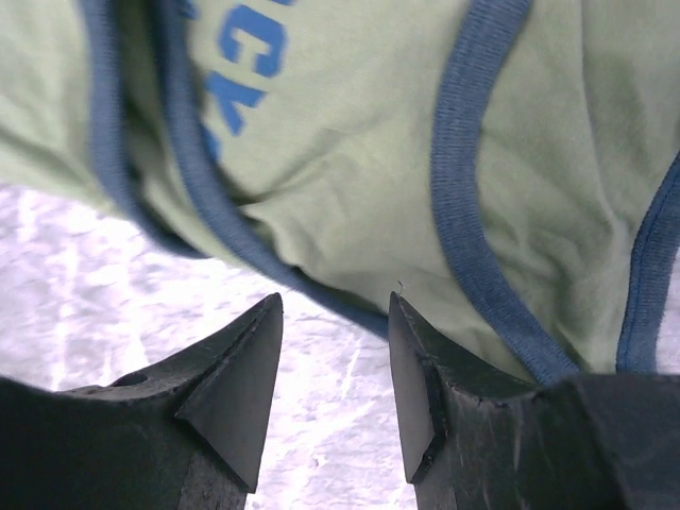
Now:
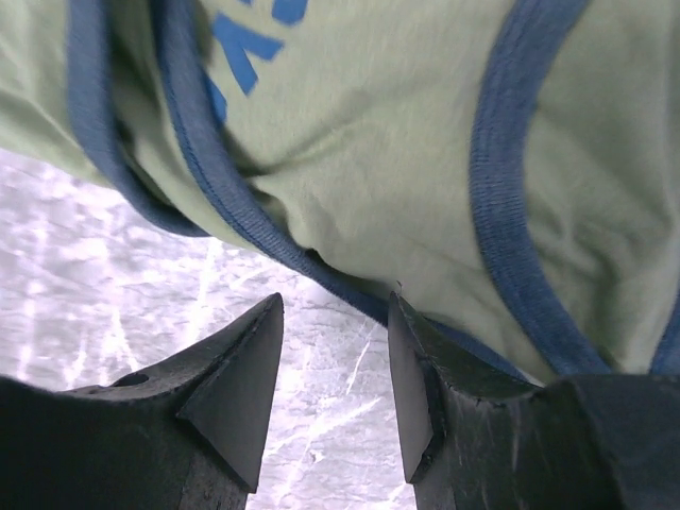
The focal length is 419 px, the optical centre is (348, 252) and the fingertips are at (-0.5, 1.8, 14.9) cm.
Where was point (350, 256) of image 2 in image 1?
[331, 271]
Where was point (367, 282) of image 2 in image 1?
[349, 294]
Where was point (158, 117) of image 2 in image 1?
[163, 159]
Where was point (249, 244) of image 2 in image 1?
[244, 263]
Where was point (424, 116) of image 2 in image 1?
[387, 146]
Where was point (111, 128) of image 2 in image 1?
[125, 169]
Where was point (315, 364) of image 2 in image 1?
[311, 372]
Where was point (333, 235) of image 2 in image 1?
[315, 253]
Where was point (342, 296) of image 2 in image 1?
[330, 308]
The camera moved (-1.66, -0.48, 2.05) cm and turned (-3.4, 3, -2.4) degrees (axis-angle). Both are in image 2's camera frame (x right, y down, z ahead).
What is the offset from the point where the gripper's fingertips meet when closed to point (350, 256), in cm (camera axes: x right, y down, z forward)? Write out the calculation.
In image 1: (331, 271)
Lens distortion: small
Corrected for the turn = (331, 271) rotated by (3.4, -3, 2.4) degrees = (309, 245)
Parallax in x = 309 - 350 = -41 px
Pixels from centre = 309 - 348 = -39 px
Depth = (focal length * move right - pixels from centre * move ahead) / parallax = (419 * (-1.66) - (-39) * 2.05) / (-41) = (-695.54 - (-79.95)) / (-41) = -615.59 / (-41) = 15.0 cm
Right of the camera = (x - centre x) * depth / focal length = (350 - 348) * 15.0 / 419 = 0.1 cm
Down from the camera = (y - centre y) * depth / focal length = (256 - 252) * 15.0 / 419 = 0.1 cm
Offset = (right, down, depth) - fingertips = (0.1, 0.1, 15.0) - (-0.5, 1.8, 14.9) = (0.6, -1.7, 0.1) cm
If I closed now, would that point be between the fingertips? maybe
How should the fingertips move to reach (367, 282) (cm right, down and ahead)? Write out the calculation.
In image 1: (349, 294)
Lens distortion: small
Corrected for the turn = (349, 294) rotated by (3.4, -3, 2.4) degrees = (326, 269)
Parallax in x = 326 - 367 = -41 px
Pixels from centre = 326 - 348 = -22 px
Depth = (focal length * move right - pixels from centre * move ahead) / parallax = (419 * (-1.66) - (-22) * 2.05) / (-41) = (-695.54 - (-45.1)) / (-41) = -650.44 / (-41) = 15.9 cm
Right of the camera = (x - centre x) * depth / focal length = (367 - 348) * 15.9 / 419 = 0.7 cm
Down from the camera = (y - centre y) * depth / focal length = (282 - 252) * 15.9 / 419 = 1.1 cm
Offset = (right, down, depth) - fingertips = (0.7, 1.1, 15.9) - (-0.5, 1.8, 14.9) = (1.2, -0.7, 1.0) cm
If I closed now, would that point be between the fingertips? maybe
